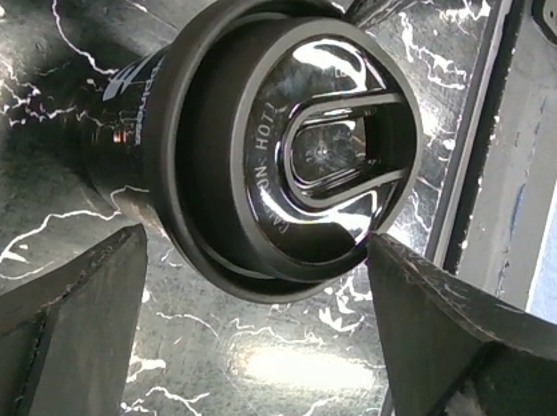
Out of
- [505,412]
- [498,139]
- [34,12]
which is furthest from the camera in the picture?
[498,139]

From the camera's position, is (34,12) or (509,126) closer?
(34,12)

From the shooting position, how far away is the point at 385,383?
1.153 feet

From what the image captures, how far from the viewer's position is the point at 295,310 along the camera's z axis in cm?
28.9

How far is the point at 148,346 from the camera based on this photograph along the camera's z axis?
233 mm

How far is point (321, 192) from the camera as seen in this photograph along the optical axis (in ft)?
0.46

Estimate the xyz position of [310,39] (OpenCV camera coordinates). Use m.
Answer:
(0.008, -0.042, 0.128)

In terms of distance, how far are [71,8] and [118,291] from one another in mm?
127

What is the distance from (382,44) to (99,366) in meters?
0.26

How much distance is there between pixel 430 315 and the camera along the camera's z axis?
0.323 ft

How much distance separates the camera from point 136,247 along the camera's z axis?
13.4 cm

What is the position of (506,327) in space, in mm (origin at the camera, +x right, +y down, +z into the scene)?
(36, 19, 83)

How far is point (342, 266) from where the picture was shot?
0.487ft

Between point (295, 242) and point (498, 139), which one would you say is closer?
point (295, 242)

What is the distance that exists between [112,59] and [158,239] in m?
0.08

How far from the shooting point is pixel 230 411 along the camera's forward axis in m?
0.27

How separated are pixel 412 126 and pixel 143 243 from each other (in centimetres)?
8.5

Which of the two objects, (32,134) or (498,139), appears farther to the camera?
(498,139)

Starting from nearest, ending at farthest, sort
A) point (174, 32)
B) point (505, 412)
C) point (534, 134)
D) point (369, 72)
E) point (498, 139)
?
point (505, 412), point (369, 72), point (174, 32), point (498, 139), point (534, 134)

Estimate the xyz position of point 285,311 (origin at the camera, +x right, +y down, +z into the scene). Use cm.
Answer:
(0.3, 5.5, 28.4)

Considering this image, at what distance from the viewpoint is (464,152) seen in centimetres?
37.8

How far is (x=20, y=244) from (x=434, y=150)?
0.865 feet
